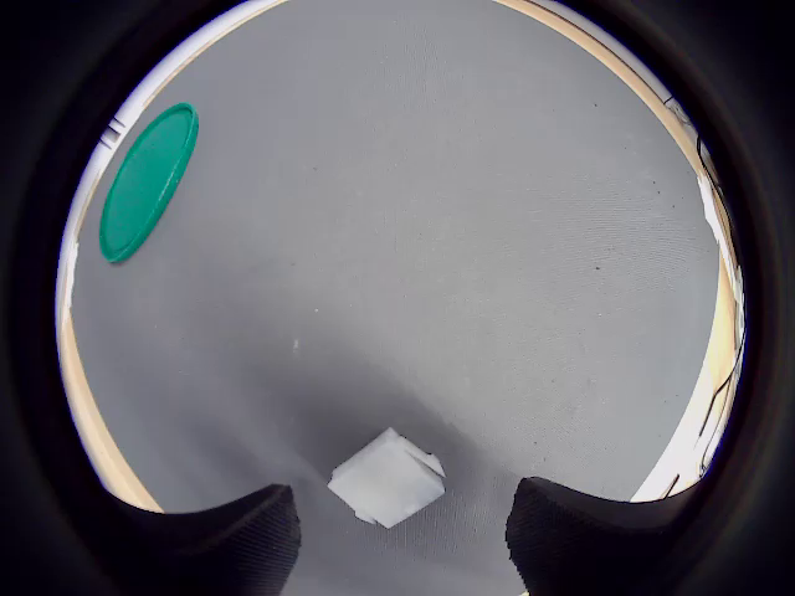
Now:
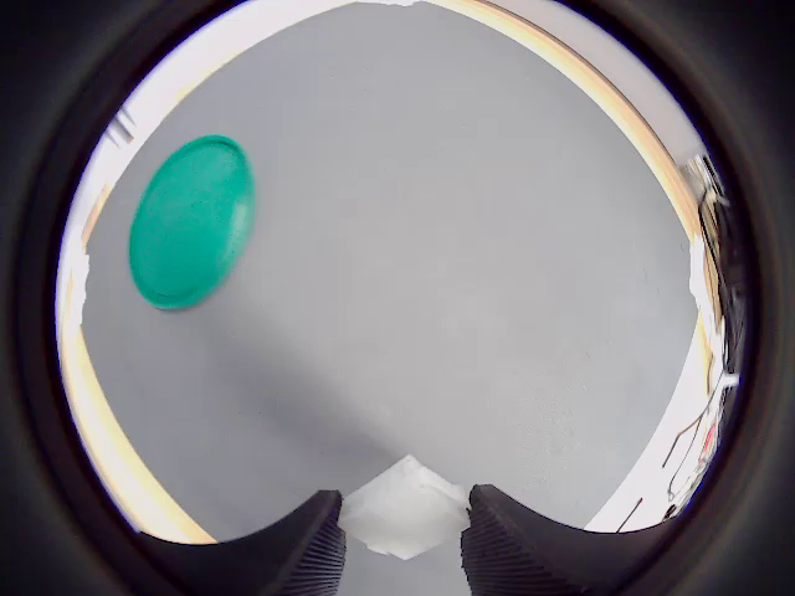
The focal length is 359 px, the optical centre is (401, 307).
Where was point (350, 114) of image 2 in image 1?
[289, 55]
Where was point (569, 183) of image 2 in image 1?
[536, 80]
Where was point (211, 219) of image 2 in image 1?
[159, 168]
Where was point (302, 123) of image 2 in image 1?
[245, 73]
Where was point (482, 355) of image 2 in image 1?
[439, 262]
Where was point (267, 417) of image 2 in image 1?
[189, 361]
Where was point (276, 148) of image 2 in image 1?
[220, 97]
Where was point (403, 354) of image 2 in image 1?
[328, 265]
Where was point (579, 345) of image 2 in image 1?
[585, 254]
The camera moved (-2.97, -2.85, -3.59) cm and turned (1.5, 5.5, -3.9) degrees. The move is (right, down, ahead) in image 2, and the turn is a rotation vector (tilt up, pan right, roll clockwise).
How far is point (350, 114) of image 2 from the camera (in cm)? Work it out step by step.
Same point in image 1: (289, 55)
Lens distortion: too large to triangulate
Depth by eye ≈ 13.5 cm
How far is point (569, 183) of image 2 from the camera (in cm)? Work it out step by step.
Same point in image 1: (536, 80)
Lens distortion: too large to triangulate
Depth by eye ≈ 14.5 cm
